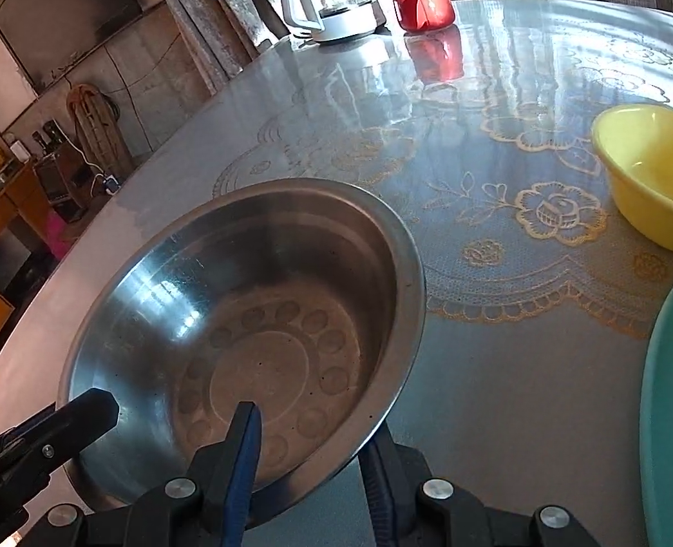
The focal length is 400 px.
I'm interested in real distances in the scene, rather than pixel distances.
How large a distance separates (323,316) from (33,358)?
0.287 m

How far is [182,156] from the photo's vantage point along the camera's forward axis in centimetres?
44.3

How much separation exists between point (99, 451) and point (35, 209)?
2.733 meters

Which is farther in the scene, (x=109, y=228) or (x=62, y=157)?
(x=62, y=157)

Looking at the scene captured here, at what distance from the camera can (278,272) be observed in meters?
0.201

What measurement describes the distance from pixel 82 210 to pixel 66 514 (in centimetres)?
221.4

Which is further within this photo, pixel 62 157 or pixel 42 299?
pixel 62 157

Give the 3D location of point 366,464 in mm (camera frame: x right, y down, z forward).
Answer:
(8, 48, 93)

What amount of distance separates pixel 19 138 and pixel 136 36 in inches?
56.80

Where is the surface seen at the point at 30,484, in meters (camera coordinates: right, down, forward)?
(-0.102, 0.069, 0.088)

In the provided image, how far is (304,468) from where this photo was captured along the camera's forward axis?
0.313 feet

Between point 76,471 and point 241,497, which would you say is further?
point 76,471

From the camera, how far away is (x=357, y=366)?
16.3cm

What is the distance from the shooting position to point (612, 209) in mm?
187

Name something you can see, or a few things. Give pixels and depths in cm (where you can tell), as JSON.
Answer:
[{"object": "wide steel bowl", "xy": [251, 308], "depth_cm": 20.2}, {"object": "teal plate", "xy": [664, 372]}]

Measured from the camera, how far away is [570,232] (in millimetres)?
187

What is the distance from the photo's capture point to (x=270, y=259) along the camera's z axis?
0.201 metres

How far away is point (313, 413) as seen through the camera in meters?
0.157
